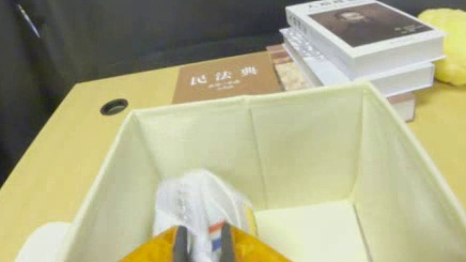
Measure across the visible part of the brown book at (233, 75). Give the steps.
Physical size ≈ 17.7 cm
Endpoints: (176, 82), (276, 71)
Size in the image = √((276 - 176)² + (82 - 71)²) = 101 px
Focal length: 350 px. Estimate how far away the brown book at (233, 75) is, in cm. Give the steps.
Distance from the camera = focal length · physical size / size in the image = 350 · 17.7 / 101 = 61.3 cm
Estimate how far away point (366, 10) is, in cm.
58.0
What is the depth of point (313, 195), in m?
0.323
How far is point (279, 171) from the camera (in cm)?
30.8
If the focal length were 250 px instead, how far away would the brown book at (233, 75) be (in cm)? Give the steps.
Distance from the camera = focal length · physical size / size in the image = 250 · 17.7 / 101 = 43.8 cm
